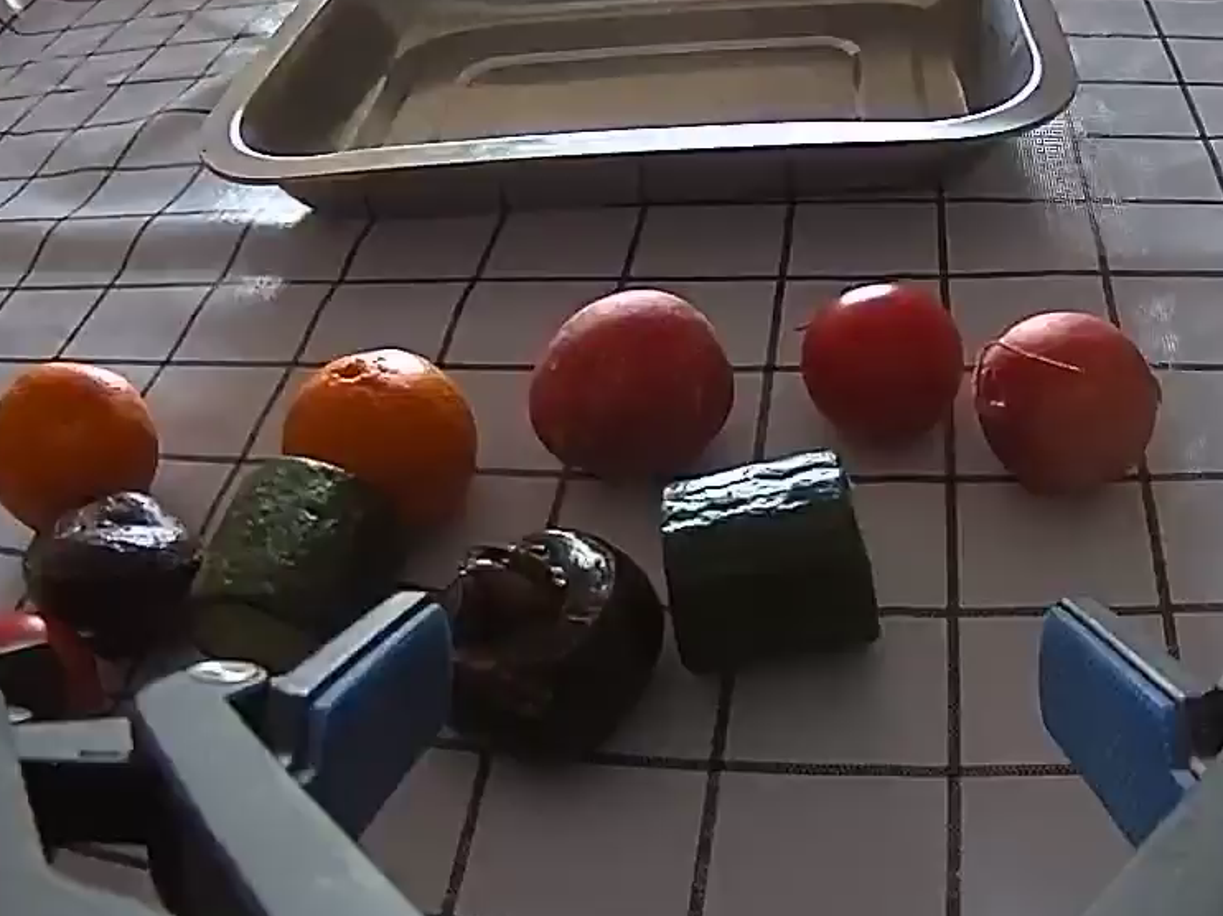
[request] how wide the tomato near x=877, y=353 is? (in inches)
[reply] 1.3in
[request] which of the tomato near x=877, y=353 and the steel tray near x=823, y=48 does the camera see from farther away
[reply] the steel tray
